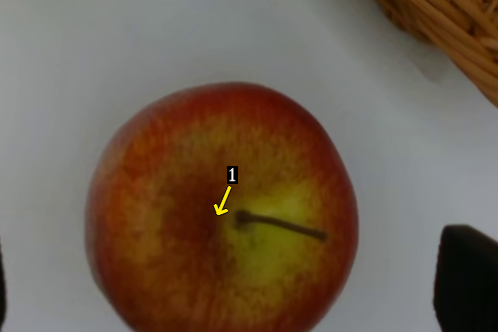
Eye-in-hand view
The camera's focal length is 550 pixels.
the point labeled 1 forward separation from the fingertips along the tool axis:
2.2 centimetres
